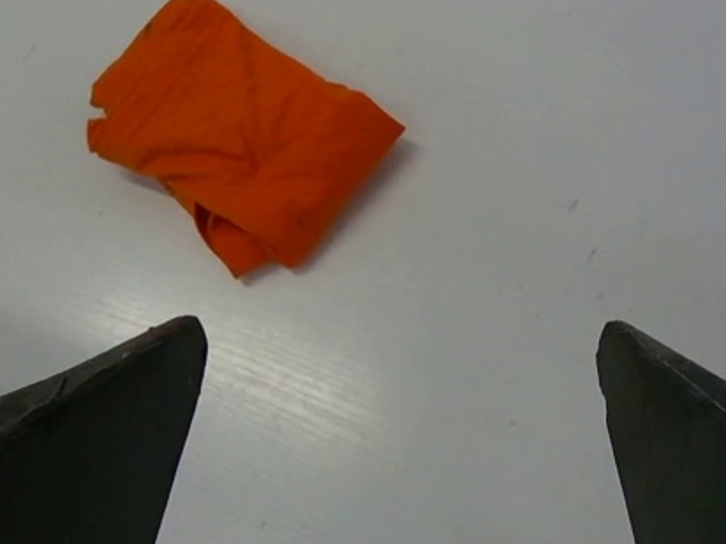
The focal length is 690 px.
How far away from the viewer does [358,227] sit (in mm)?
474

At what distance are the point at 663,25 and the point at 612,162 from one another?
123 mm

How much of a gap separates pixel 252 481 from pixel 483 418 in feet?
0.48

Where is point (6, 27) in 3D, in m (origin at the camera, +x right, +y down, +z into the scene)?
(-0.287, -0.198, 0.574)

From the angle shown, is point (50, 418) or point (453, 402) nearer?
point (50, 418)

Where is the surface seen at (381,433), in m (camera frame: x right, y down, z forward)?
(0.012, 0.099, 0.430)

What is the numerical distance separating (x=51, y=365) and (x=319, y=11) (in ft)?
1.05

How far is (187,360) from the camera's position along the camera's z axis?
0.477 feet

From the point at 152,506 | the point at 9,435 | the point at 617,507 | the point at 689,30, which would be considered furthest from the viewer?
the point at 689,30

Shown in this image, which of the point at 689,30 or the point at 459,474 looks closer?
the point at 459,474

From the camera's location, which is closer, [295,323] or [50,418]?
[50,418]

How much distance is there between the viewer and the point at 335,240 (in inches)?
18.65

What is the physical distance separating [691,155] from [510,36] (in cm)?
15.9

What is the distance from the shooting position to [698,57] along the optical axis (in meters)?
0.48

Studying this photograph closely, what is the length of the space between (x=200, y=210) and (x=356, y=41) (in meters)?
0.18

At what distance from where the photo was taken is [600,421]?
412 millimetres

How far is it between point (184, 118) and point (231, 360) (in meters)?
0.16

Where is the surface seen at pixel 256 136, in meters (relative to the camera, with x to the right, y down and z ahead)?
(-0.068, -0.088, 0.452)

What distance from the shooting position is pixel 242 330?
464 mm

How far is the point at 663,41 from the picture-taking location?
0.48m

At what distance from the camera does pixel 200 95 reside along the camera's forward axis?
46.4 cm

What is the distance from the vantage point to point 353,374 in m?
0.44

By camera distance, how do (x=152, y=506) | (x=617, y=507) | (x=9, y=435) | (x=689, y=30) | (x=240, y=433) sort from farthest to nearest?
(x=689, y=30), (x=240, y=433), (x=617, y=507), (x=152, y=506), (x=9, y=435)
